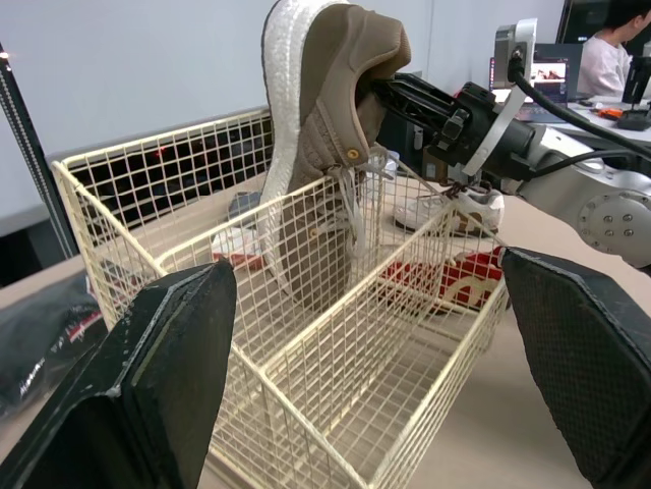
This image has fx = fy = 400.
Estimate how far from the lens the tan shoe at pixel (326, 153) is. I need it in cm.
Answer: 28.2 cm
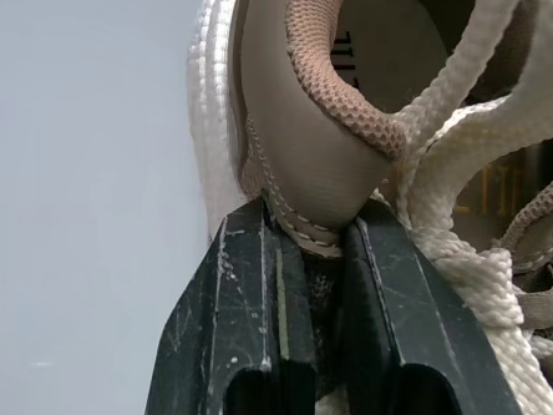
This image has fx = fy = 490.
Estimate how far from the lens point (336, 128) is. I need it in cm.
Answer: 7.1 cm
